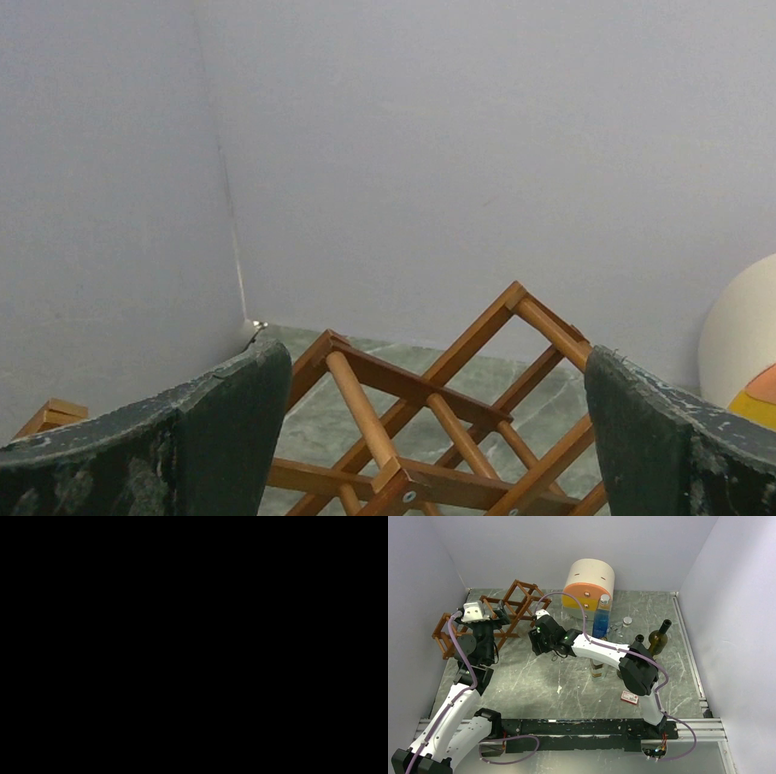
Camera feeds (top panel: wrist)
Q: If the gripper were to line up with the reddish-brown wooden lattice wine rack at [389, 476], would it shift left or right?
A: left
